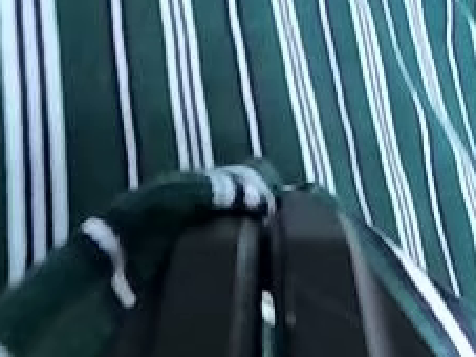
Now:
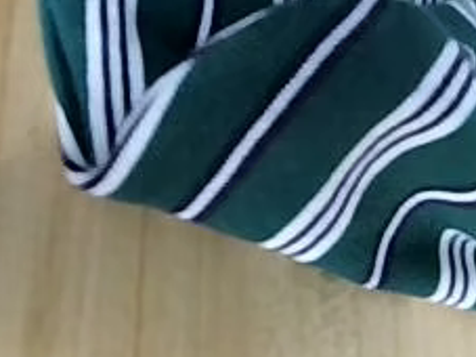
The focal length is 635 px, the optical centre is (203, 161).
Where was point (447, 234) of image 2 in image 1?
moved
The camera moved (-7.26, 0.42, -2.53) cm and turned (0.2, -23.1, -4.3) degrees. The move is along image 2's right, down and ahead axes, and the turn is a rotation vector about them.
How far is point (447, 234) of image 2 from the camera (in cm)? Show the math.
Match in image 1: it moved, so can't triangulate
Estimated depth ≈ 13.1 cm
